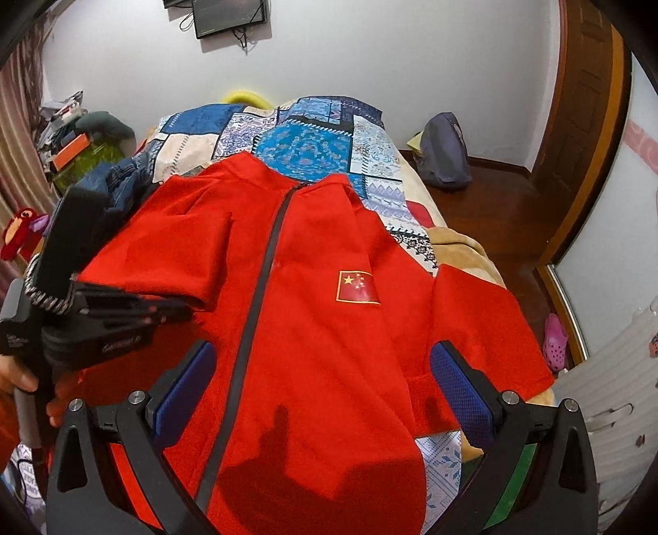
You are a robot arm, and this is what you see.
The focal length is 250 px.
Where along the depth axis is the point at (300, 236), counting from the camera?
Answer:
approx. 0.295 meters
Let me know the depth of the point at (353, 289).
Answer:
approx. 0.258 meters
Of the point at (278, 93) and the point at (348, 213), which sits deeper in the scene?
Answer:
the point at (278, 93)
From this vantage point, how far off is the point at (373, 482)?
Answer:
approx. 0.123 meters
Is the point at (256, 122) farther from the camera than the point at (446, 268), or is it the other way around?
Answer:
the point at (256, 122)
